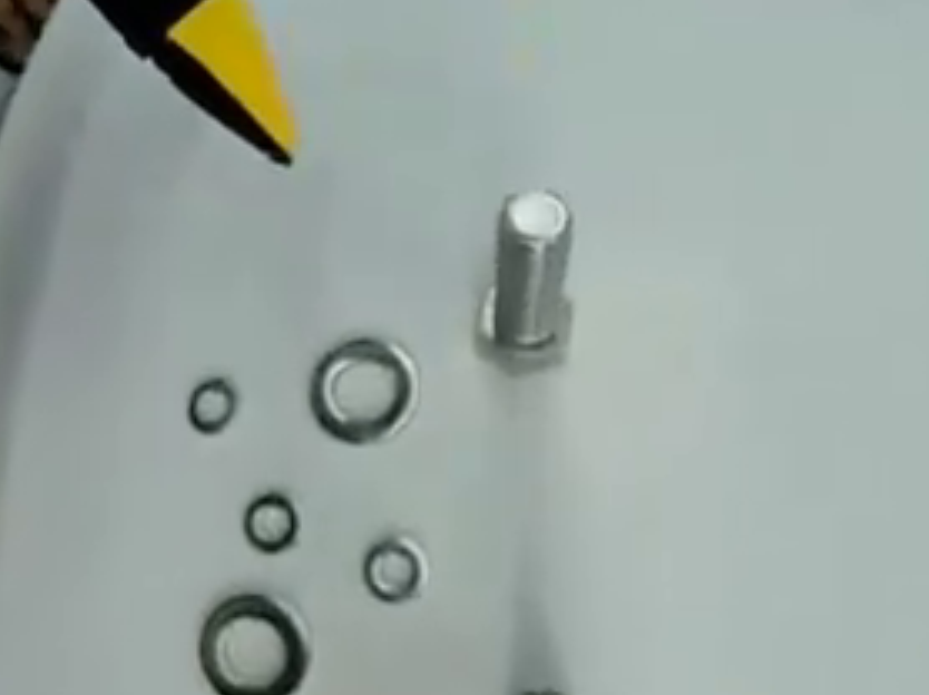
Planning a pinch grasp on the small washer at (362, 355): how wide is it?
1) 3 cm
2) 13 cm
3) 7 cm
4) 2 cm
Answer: 1) 3 cm
